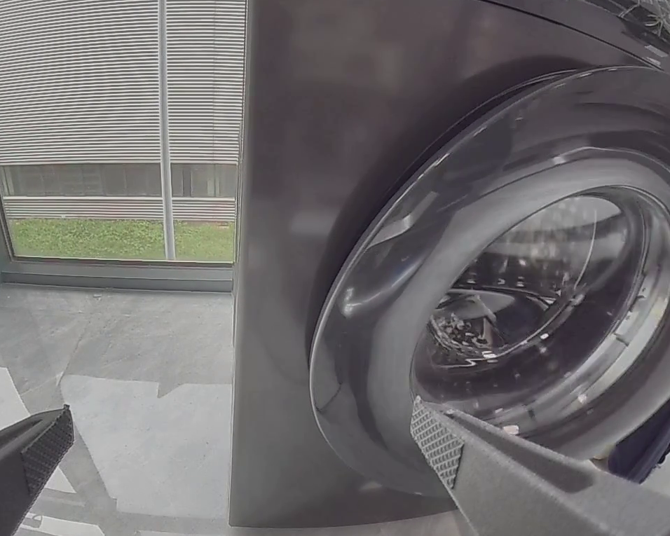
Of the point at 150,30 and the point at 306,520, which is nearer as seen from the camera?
the point at 306,520

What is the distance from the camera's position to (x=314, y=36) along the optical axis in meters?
0.19

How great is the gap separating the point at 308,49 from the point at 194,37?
0.77 meters

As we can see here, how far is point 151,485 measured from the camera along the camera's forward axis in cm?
54.1

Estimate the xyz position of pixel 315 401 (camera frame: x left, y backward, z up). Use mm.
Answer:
(13, -302, -112)

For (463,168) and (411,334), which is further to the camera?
(411,334)

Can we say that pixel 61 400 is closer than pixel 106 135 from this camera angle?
Yes

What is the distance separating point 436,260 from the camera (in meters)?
0.26

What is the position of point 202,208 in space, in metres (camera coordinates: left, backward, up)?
(0.373, -0.987, 0.169)

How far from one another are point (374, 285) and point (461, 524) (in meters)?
0.61

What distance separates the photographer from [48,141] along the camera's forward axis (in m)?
0.76

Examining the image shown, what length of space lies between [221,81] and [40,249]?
79.2cm

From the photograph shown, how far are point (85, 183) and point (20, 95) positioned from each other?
1.041 feet

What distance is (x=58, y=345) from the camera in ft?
2.42

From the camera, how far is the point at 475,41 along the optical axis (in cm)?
20.7

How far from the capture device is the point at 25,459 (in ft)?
0.20

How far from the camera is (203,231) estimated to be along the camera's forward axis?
1025mm

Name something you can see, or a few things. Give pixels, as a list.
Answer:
- door [543,281]
